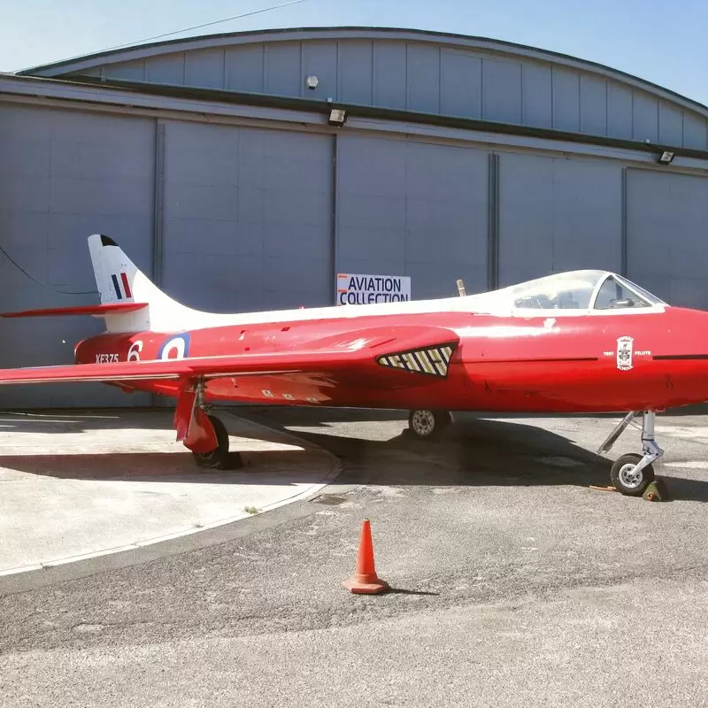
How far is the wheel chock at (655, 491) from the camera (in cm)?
780.9
